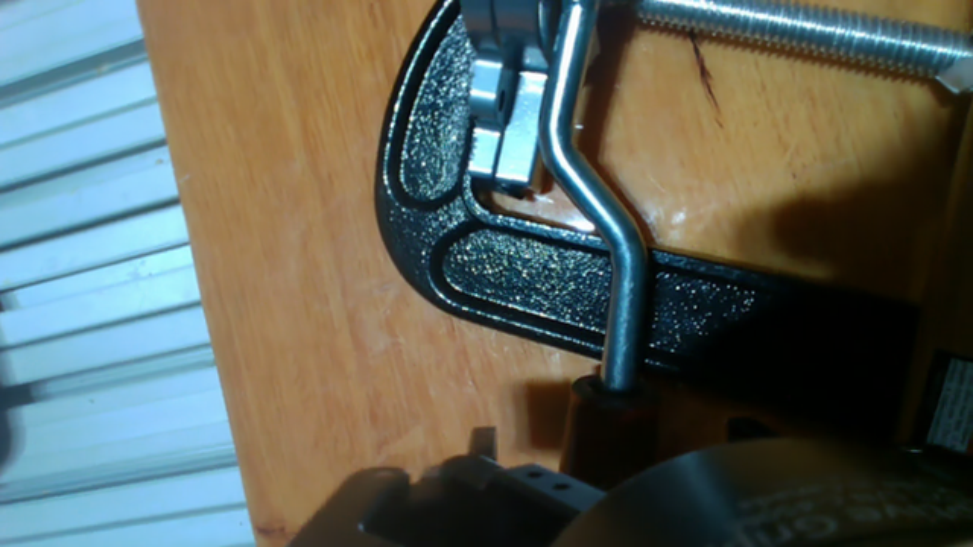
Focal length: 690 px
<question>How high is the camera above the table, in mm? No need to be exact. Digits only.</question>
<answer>265</answer>
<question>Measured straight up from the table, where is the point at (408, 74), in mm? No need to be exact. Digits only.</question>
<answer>18</answer>
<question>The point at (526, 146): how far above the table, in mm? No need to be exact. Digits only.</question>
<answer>33</answer>
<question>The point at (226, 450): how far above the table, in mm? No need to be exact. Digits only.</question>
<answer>0</answer>
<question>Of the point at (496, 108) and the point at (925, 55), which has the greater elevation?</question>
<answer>point at (496, 108)</answer>
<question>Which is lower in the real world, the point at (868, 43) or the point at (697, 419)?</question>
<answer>point at (697, 419)</answer>
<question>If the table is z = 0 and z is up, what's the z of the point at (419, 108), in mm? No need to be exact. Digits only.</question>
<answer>15</answer>
